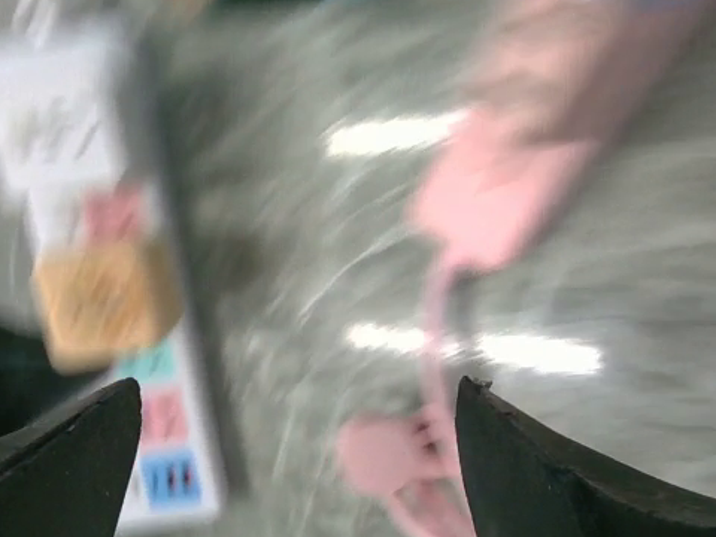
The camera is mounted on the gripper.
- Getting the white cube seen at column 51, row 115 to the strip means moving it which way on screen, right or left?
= right
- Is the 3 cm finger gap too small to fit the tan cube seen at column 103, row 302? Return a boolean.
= True
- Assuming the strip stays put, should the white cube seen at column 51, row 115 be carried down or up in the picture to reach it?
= down
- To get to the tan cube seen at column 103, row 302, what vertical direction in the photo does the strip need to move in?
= up
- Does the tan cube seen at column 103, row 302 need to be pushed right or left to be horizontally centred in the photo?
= right
